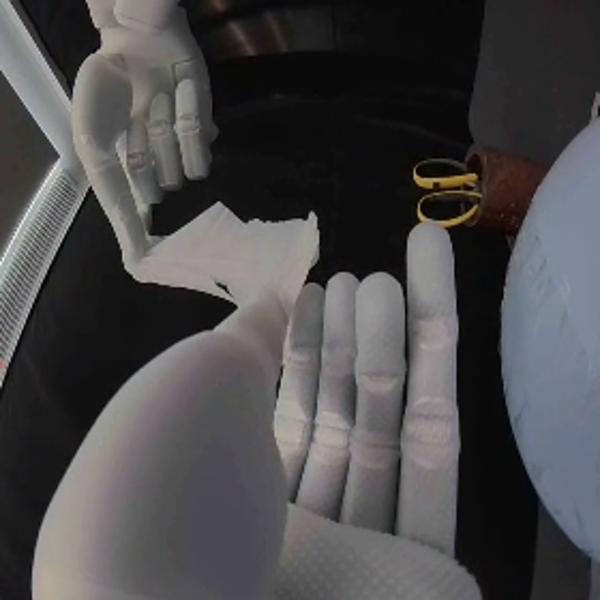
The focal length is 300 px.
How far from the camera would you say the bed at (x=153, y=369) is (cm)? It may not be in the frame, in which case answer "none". none
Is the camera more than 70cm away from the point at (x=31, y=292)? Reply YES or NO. YES
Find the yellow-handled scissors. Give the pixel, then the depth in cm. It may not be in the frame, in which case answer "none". (x=448, y=191), 35.6cm
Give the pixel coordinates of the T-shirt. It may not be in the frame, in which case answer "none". none
